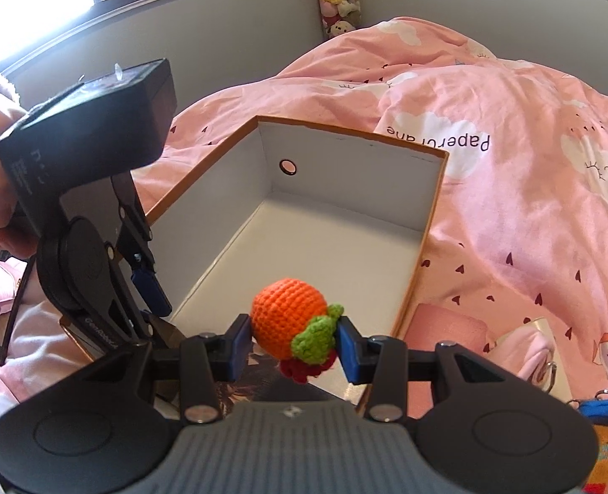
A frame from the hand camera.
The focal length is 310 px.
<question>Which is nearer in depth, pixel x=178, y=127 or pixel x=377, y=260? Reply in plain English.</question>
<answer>That's pixel x=377, y=260.</answer>
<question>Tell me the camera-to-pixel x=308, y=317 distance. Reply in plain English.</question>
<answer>The camera is 12.7 centimetres from pixel x=308, y=317.</answer>
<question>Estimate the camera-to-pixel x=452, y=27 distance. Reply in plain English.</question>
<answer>I'd estimate 138.0 centimetres.</answer>
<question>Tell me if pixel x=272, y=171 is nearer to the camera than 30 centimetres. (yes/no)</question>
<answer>no</answer>
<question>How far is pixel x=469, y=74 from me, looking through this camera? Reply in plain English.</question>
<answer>Its depth is about 46.8 centimetres.</answer>
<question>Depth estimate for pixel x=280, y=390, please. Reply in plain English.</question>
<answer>That's 22.9 centimetres.</answer>
